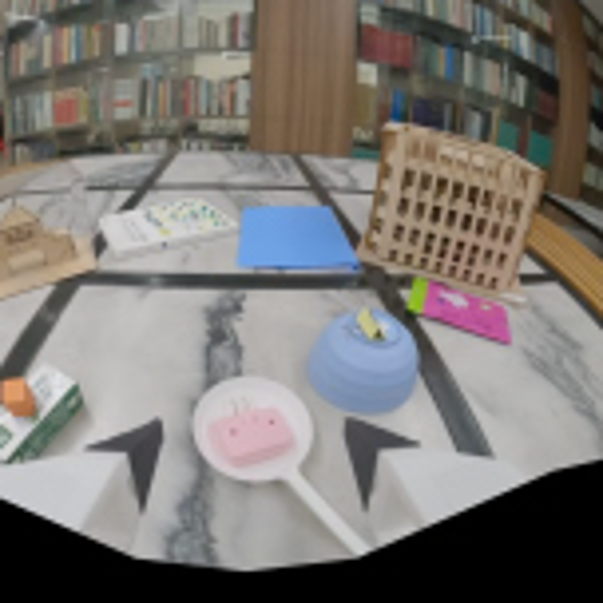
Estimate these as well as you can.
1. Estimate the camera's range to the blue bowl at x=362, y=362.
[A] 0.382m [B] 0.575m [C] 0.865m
A
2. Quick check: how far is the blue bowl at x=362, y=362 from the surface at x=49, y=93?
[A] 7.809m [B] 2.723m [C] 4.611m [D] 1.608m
B
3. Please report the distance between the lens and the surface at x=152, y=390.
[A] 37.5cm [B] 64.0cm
A
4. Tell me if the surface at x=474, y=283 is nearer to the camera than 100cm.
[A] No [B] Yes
B
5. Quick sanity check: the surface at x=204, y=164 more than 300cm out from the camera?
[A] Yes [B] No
B
